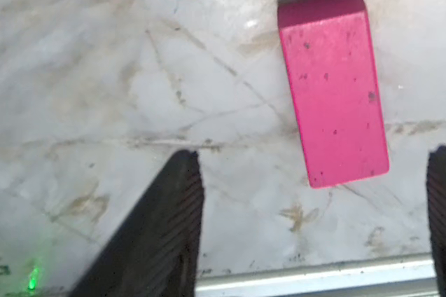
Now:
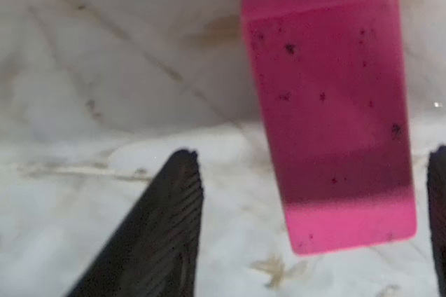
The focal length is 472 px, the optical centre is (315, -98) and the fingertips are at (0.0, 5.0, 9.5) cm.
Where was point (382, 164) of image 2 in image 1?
[365, 121]
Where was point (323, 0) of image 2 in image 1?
[325, 19]
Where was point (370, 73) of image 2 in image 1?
[354, 62]
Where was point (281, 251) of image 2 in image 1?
[301, 200]
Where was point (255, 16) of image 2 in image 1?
[284, 30]
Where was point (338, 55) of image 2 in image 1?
[335, 52]
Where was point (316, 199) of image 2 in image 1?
[324, 146]
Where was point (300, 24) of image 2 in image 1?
[312, 31]
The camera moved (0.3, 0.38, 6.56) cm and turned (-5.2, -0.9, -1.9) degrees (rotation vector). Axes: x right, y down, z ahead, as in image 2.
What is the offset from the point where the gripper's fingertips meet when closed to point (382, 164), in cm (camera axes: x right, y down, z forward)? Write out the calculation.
Same point in image 1: (365, 121)
Lens distortion: small
With the camera's turn undone = (365, 121) rotated by (5.2, 0.9, 1.9) degrees = (364, 73)
Disparity in y = 73 − 164 = -91 px
Pixels from centre = 73 − (-98) = 171 px
Depth = (focal length × move down − pixels from centre × move ahead) ÷ disparity = (472 × 0.38 − 171 × 6.56) ÷ (-91) = (179.36 − 1121.76) ÷ (-91) = -942.4 ÷ (-91) = 10.4 cm
Right of the camera ≈ 1.5 cm
Down from the camera ≈ 5.4 cm
From the fingertips = (right, down, depth) − fingertips = (1.5, 5.4, 10.4) − (0.0, 5.0, 9.5) = (1.5, 0.4, 0.9) cm
Between the fingers? maybe
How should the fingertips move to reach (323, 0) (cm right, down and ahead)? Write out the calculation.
Same point in image 1: (325, 19)
Lens distortion: small, but non-square pixels can throw off triangulation
Depth by eye ≈ 8.3 cm
Right of the camera = (x − centre x) × depth ÷ focal length = (323 − 315) × 8.3 ÷ 472 = 0.1 cm
Down from the camera = (y − centre y) × depth ÷ focal length = (0 − (-98)) × 8.3 ÷ 472 = 1.7 cm
From the fingertips = (right, down, depth) − fingertips = (0.1, 1.7, 8.3) − (0.0, 5.0, 9.5) = (0.1, -3.3, -1.2) cm
Between the fingers? no
